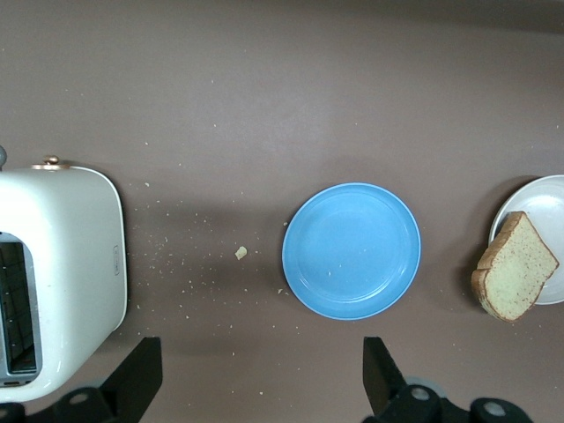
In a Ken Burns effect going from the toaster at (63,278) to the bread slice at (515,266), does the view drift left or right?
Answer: Right
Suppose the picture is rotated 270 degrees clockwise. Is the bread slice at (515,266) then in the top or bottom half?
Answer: Top
